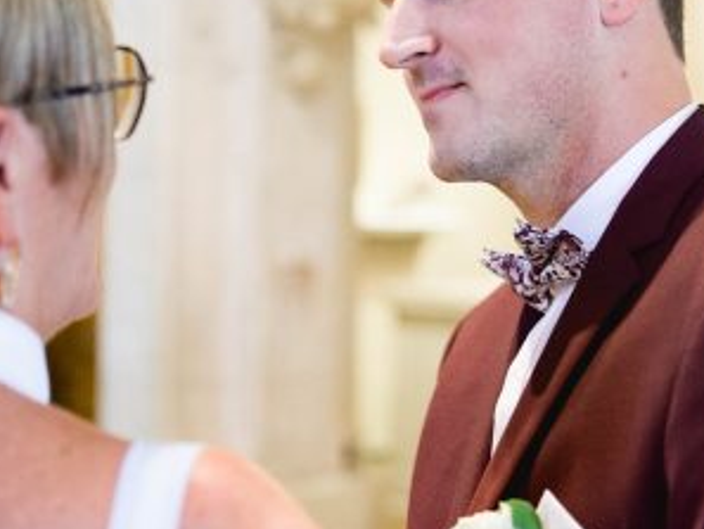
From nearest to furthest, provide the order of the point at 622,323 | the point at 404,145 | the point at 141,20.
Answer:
the point at 622,323 → the point at 141,20 → the point at 404,145

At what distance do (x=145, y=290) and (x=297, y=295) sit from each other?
74cm

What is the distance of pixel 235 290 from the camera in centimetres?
678

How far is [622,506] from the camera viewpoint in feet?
4.90

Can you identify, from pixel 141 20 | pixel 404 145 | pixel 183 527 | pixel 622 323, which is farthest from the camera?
pixel 404 145

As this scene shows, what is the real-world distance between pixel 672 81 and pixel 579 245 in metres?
0.24

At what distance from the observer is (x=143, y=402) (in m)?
6.65

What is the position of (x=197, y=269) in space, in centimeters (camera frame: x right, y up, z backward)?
(-67, -2, -673)

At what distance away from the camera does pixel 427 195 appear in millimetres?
10244

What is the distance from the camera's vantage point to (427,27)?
1.80 meters

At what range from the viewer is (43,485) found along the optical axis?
3.31 ft

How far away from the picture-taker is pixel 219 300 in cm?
673

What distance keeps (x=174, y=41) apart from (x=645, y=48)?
16.4 feet

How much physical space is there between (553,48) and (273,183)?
16.8 feet

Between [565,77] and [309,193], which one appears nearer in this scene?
[565,77]

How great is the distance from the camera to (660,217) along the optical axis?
1667 mm

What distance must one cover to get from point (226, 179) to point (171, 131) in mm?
319

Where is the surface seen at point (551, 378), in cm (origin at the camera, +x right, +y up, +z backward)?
(22, -12, -167)

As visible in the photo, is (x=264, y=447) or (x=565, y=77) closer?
(x=565, y=77)

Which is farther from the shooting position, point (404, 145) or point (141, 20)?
point (404, 145)

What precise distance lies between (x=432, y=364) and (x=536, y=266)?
23.6ft

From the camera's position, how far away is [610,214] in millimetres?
1745

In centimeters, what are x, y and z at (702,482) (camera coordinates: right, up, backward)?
(32, -20, -139)
